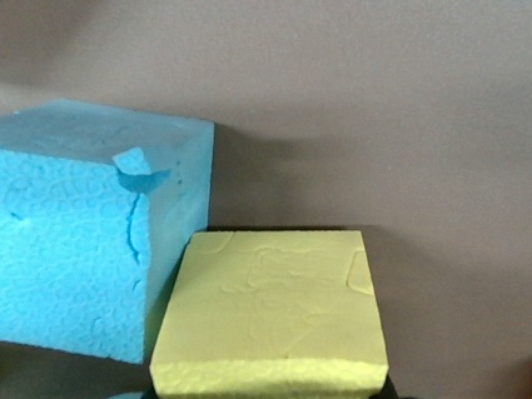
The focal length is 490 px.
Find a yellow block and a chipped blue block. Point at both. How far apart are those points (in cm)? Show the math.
Yellow block: at (268, 365), depth ≈ 11.7 cm
Chipped blue block: at (68, 203), depth ≈ 12.3 cm
Offset in the image plane ≈ 6.5 cm
Depth offset = 12.3 - 11.7 = 0.6 cm
Straight-line distance = √(offset in the image plane² + depth offset²) = √(6.5² + 0.6²) = 6.5 cm
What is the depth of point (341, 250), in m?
0.164
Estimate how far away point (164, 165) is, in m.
0.130
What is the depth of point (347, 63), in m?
0.166
